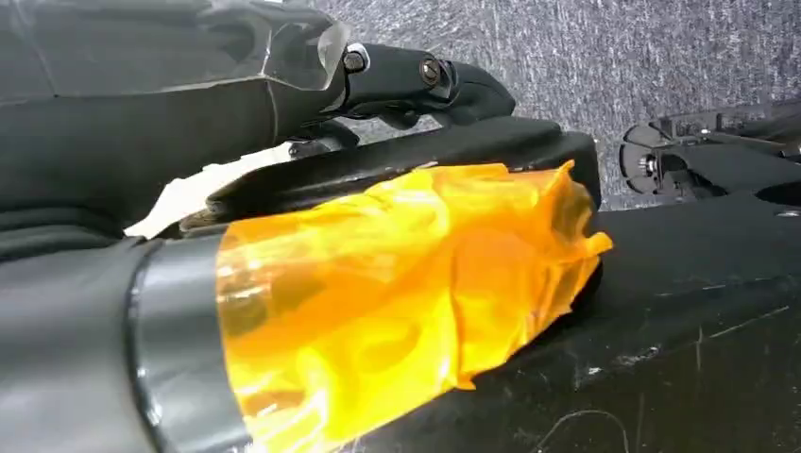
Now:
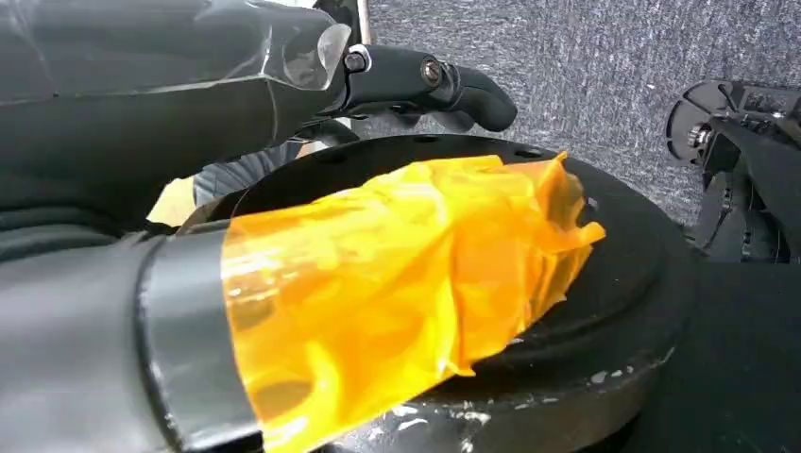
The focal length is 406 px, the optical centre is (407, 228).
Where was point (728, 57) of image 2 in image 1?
[647, 101]
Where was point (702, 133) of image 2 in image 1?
[649, 162]
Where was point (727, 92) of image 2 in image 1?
[658, 126]
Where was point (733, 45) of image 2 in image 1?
[647, 92]
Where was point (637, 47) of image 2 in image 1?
[572, 112]
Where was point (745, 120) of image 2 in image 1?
[682, 143]
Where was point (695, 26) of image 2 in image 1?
[613, 85]
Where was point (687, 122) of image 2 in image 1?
[634, 158]
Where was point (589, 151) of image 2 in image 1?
hidden
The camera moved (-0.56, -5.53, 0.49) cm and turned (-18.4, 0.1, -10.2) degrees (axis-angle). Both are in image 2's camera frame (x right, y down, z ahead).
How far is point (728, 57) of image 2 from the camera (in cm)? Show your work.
Same point in image 1: (647, 101)
Lens distortion: small
Corrected for the turn = (647, 101) rotated by (18.4, -0.1, 10.2) degrees = (717, -7)
Shift in y = -7 - 57 = -64 px
Pixels from centre = -7 - 228 = -235 px
Depth = (focal length × move down - pixels from centre × move ahead) / shift = (406 × (-5.53) - (-235) × 0.49) / (-64) = (-2245.18 - (-115.15)) / (-64) = -2130.03 / (-64) = 33.3 cm
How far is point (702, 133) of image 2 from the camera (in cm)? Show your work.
Same point in image 1: (649, 162)
Lens distortion: small
Corrected for the turn = (649, 162) rotated by (18.4, -0.1, 10.2) degrees = (691, 67)
Shift in y = 67 - 133 = -66 px
Pixels from centre = 67 - 228 = -161 px
Depth = (focal length × move down - pixels from centre × move ahead) / shift = (406 × (-5.53) - (-161) × 0.49) / (-66) = (-2245.18 - (-78.89)) / (-66) = -2166.29 / (-66) = 32.8 cm
